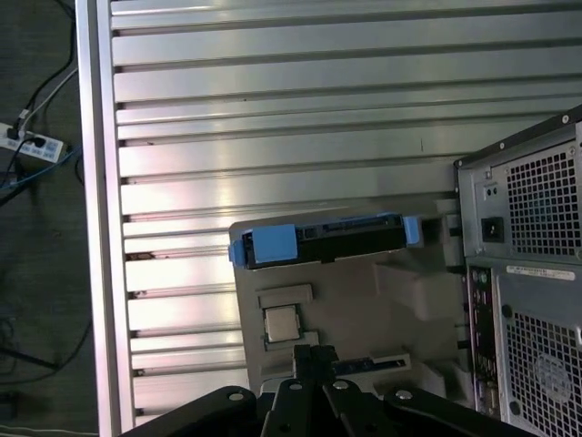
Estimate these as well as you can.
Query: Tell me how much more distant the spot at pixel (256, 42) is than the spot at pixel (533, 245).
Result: 9.7 centimeters.
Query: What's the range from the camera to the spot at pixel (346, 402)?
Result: 10.3 centimeters.
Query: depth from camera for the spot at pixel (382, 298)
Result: 37.1 centimeters.
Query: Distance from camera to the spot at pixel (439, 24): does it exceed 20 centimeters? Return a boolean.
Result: True
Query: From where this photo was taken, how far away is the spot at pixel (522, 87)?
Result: 39.2 centimeters.
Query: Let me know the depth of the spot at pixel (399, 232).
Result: 22.4 centimeters.
